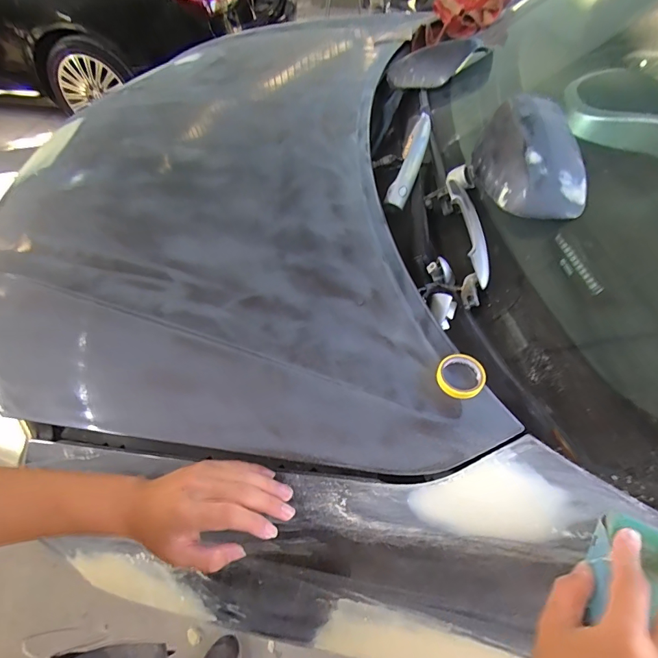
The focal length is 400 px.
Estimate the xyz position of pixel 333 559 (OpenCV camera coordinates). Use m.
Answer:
(0.005, 0.249, 0.429)

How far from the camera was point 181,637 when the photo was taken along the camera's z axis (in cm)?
111.1

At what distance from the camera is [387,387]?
1.387ft

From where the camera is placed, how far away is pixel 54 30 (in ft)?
6.692

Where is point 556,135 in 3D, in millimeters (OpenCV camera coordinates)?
(300, -255, 522)

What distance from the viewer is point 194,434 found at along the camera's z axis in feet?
1.384

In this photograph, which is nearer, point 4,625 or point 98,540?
point 98,540

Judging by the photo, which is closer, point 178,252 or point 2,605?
point 178,252

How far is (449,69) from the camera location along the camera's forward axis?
82.0cm

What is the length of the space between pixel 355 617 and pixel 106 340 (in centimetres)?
44.9

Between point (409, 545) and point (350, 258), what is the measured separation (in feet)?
1.133

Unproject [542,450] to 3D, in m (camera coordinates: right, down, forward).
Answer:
(0.203, 0.115, 0.375)

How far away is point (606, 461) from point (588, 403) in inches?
2.27

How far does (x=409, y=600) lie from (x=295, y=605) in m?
0.143

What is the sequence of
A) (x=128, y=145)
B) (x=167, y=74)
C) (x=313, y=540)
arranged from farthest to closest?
(x=167, y=74) → (x=128, y=145) → (x=313, y=540)

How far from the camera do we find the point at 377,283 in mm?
502

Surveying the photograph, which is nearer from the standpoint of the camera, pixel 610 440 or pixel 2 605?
pixel 610 440

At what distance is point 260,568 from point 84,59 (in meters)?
2.755

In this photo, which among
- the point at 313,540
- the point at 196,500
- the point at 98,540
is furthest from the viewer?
the point at 98,540

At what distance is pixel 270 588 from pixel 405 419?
28.6 centimetres

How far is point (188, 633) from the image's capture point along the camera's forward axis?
3.669 ft

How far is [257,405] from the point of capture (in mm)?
423

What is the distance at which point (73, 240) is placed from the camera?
62.2 centimetres
